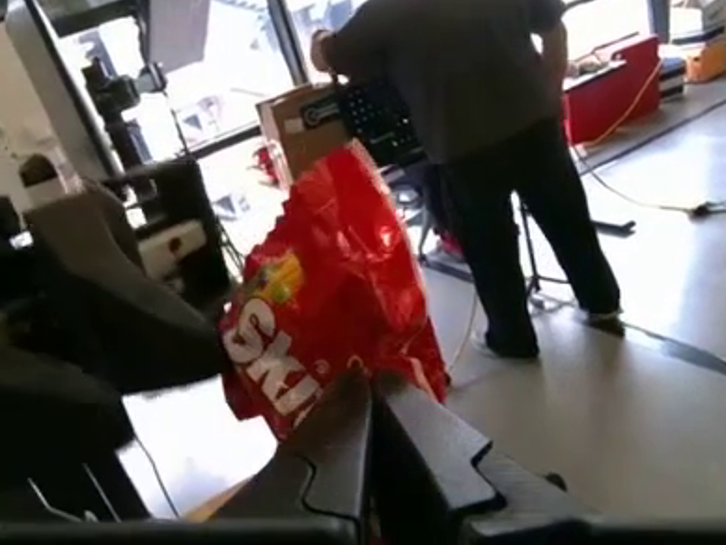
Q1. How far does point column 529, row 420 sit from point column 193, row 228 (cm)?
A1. 195 centimetres

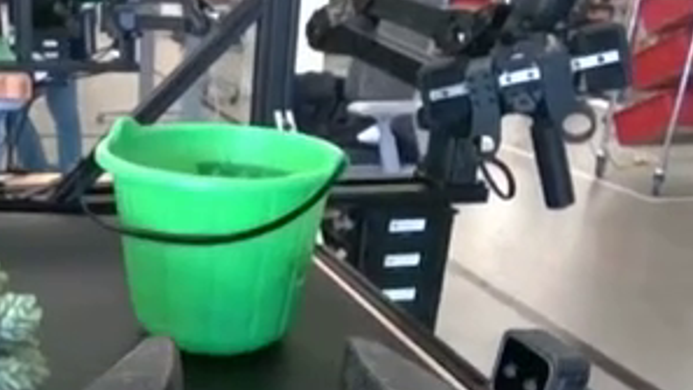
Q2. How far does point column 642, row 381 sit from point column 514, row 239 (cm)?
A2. 128 centimetres

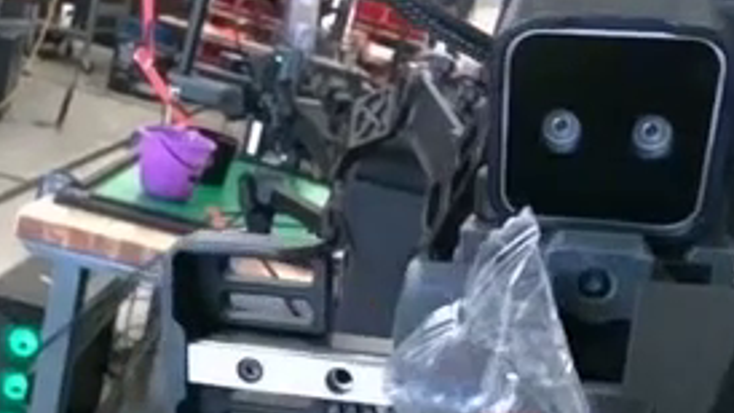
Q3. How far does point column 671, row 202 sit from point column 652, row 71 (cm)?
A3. 3 centimetres

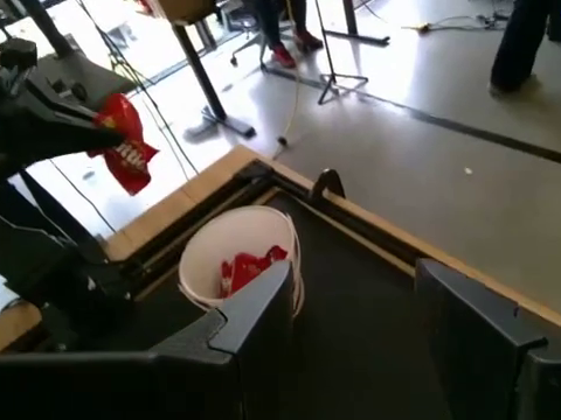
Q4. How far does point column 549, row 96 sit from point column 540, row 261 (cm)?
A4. 115 centimetres

